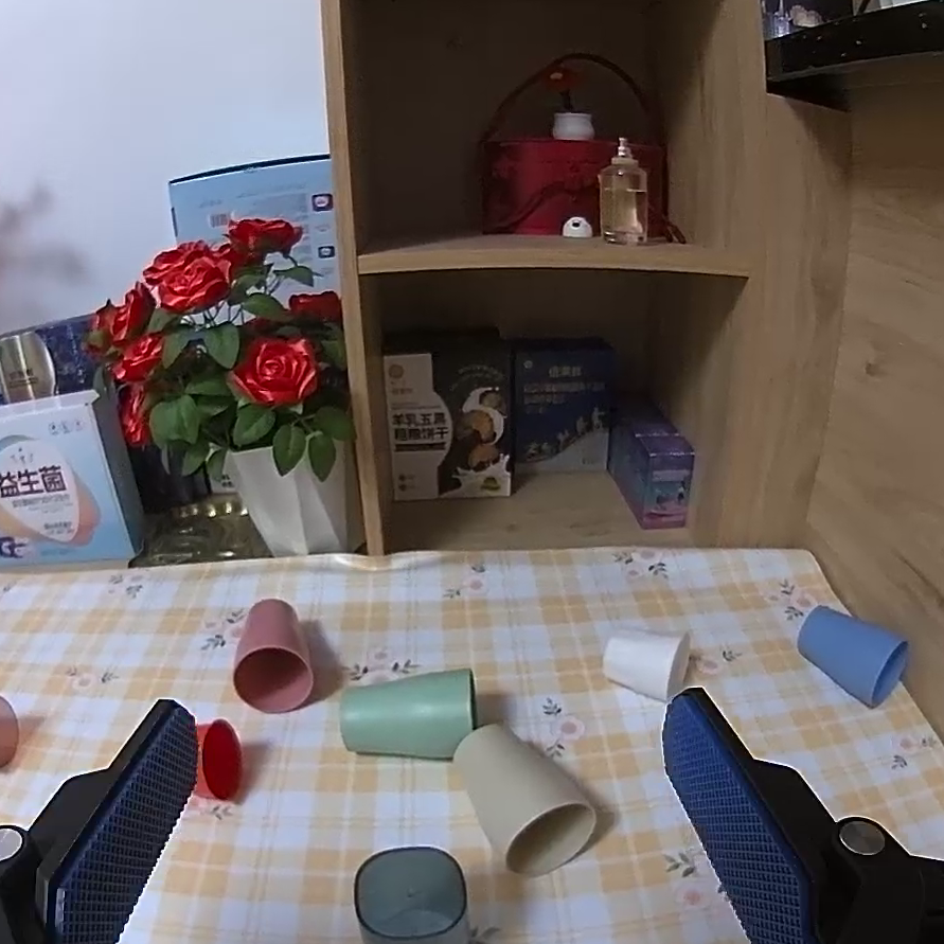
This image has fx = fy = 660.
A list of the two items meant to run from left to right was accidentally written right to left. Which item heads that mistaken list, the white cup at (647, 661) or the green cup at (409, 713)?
The white cup
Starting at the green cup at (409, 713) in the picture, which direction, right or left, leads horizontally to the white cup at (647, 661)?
Right
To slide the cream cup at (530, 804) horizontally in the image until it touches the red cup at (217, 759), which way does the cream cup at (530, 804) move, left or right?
Left
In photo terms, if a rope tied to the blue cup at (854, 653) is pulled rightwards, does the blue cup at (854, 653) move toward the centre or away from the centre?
Away from the centre
